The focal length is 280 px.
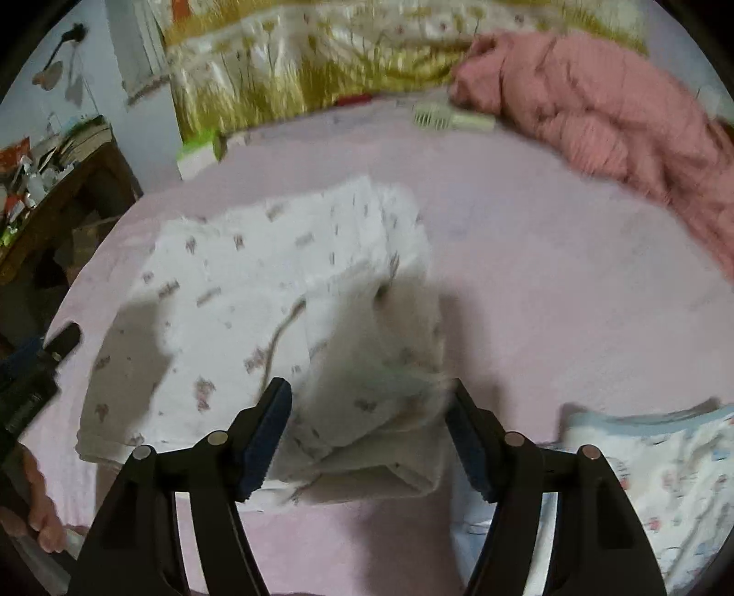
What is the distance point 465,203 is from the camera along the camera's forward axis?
297 millimetres

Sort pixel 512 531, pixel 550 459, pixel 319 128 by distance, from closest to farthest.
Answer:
pixel 512 531, pixel 550 459, pixel 319 128

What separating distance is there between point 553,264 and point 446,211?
0.129 m

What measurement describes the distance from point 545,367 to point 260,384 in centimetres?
20.8

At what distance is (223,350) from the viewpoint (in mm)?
194

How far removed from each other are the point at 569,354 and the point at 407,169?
1.003ft

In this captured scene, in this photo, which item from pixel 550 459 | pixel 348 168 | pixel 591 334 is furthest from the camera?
pixel 348 168

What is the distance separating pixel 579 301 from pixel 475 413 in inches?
8.01

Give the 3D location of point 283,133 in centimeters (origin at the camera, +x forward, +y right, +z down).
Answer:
(52.4, -18.8, -39.7)

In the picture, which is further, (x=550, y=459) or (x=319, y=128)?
(x=319, y=128)

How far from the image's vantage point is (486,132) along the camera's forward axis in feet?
1.369

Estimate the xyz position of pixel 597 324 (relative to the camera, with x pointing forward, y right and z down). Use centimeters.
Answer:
(19.0, 20.6, 1.3)

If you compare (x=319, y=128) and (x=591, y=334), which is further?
(x=319, y=128)

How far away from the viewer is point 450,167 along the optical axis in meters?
0.347

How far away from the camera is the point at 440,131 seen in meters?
0.429

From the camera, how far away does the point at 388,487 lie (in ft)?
0.428

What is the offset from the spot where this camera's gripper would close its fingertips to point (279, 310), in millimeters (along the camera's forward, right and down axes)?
(82, -69, -37)

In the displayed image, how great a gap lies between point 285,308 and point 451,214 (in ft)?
0.662

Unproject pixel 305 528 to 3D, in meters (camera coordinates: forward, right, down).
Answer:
(0.140, -0.040, 0.143)

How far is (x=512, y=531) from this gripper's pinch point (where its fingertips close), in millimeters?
94

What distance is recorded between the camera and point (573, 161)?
1.105 ft

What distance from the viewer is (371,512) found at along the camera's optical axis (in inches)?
5.67

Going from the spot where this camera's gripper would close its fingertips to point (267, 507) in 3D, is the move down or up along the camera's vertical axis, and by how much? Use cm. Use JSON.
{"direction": "down", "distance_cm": 9.4}

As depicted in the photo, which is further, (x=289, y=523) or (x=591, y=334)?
(x=591, y=334)

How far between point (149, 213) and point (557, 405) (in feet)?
2.392

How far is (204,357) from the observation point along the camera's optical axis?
19.2 centimetres

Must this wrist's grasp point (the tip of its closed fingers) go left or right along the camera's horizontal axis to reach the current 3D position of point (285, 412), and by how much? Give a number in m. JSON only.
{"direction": "left", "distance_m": 0.033}
